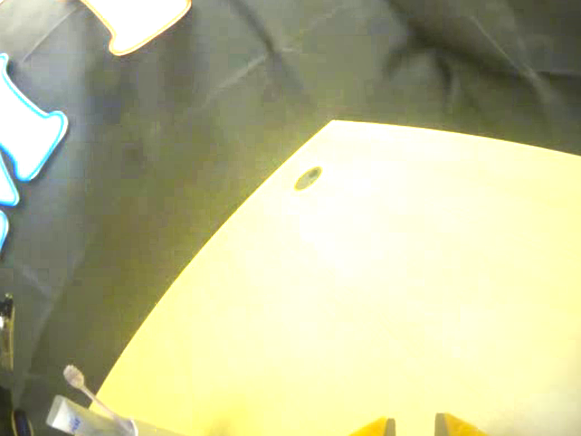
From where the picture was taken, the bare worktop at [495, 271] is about 0.240 m away.
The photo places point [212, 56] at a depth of 0.597 m.
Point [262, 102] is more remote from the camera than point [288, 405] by 0.378 m.
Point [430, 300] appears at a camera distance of 0.264 m.
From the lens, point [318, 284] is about 0.377 m away.
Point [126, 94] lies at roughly 0.559 m from the camera.
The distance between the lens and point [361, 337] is 0.287 m.
